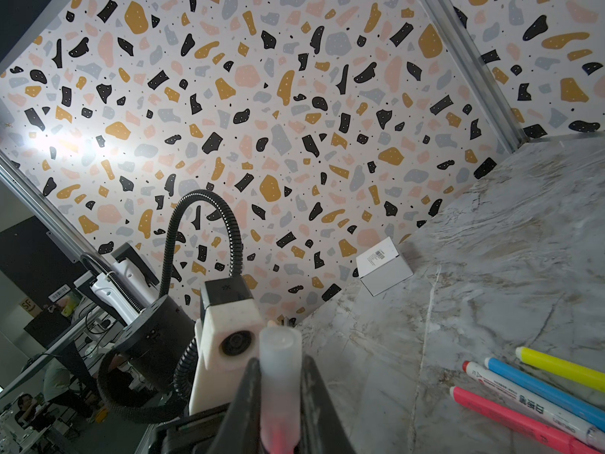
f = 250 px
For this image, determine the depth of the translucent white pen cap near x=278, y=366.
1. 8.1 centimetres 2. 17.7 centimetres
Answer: 1
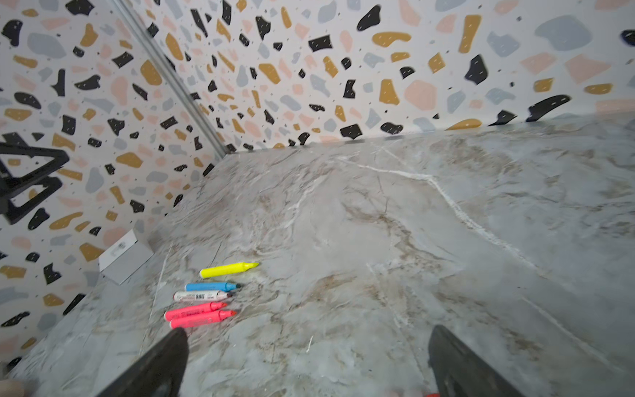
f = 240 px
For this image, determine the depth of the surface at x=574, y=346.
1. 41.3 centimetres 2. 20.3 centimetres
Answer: 2
